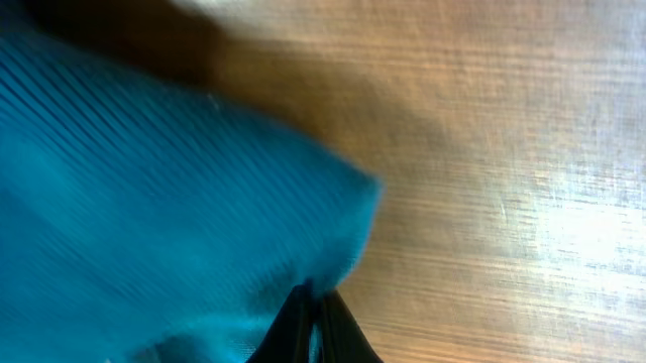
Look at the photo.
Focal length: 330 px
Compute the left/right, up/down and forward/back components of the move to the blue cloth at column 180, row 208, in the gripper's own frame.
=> 40 millimetres left, 25 millimetres up, 11 millimetres forward
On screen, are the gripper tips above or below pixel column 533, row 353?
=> above
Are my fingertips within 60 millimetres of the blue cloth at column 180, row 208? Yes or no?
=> yes
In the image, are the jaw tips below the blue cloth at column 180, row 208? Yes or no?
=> yes
